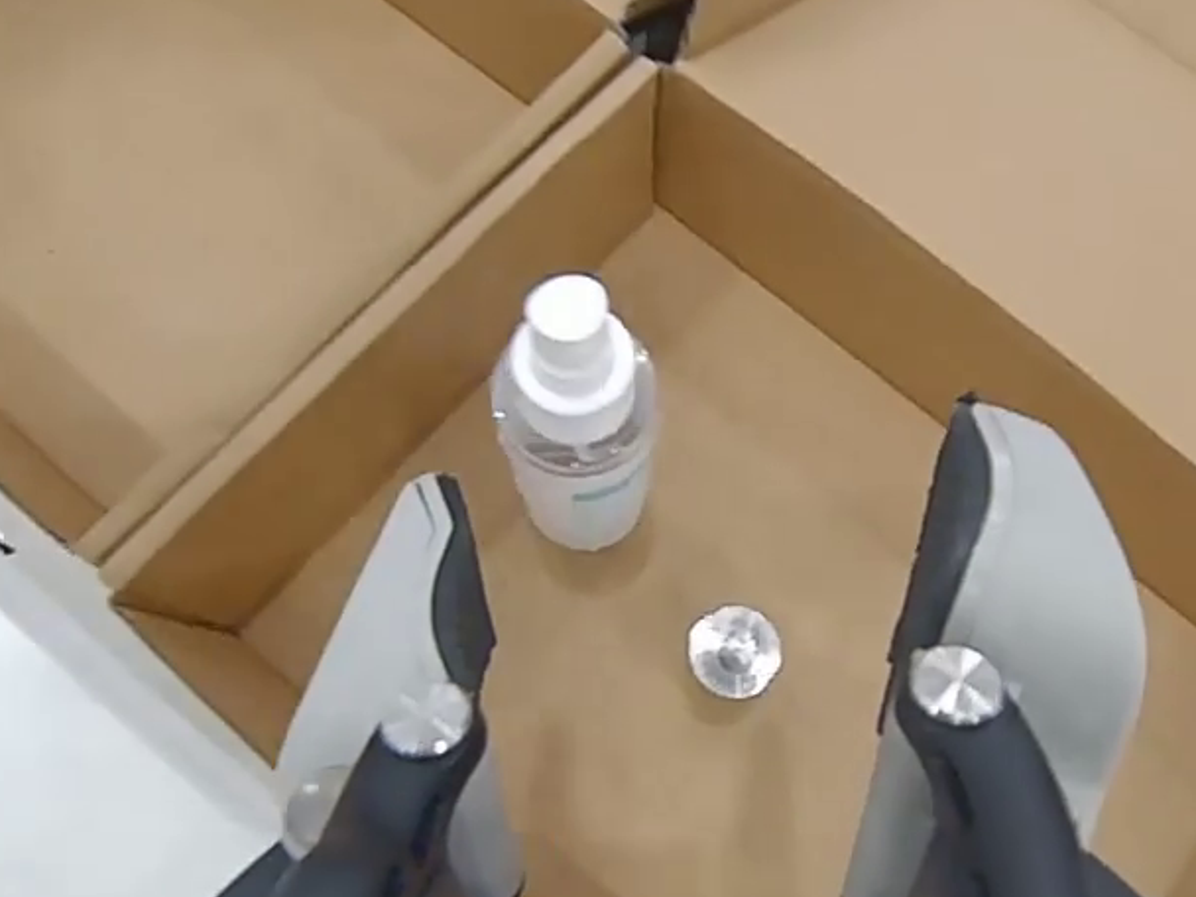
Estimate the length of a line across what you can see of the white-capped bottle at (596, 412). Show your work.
True span ~ 3.7 cm
Endpoints: (492, 412), (656, 412)
Apparent span = 656 - 492 = 164 px
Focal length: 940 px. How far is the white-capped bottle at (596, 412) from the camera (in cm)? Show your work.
Depth = focal length * true span / apparent span = 940 * 3.7 / 164 = 21.2 cm
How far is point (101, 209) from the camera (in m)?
0.322
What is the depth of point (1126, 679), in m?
0.094
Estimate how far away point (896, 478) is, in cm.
32.0
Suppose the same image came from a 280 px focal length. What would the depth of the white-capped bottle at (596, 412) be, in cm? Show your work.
Depth = focal length * true span / apparent span = 280 * 3.7 / 164 = 6.3 cm
